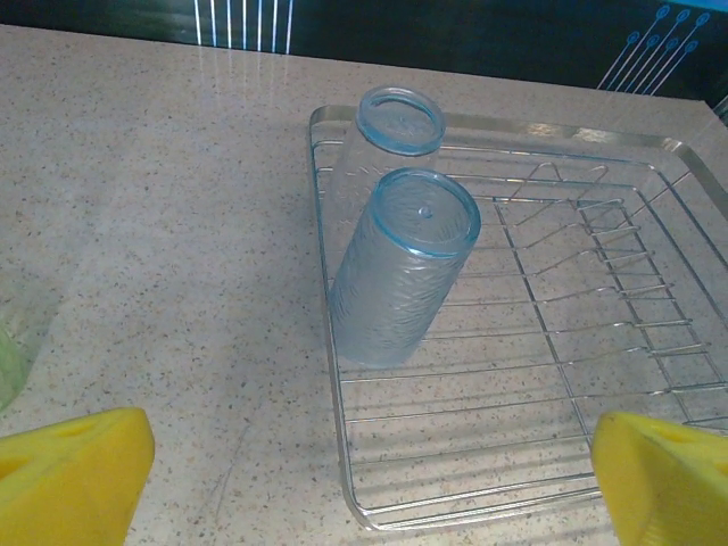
Starting at the gripper's fingertips, how far do you go along each camera axis (x forward, y right, z down) to get to the translucent cup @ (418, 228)? Answer in cm as x, y, z. Answer: (15.0, 2.8, -5.8)
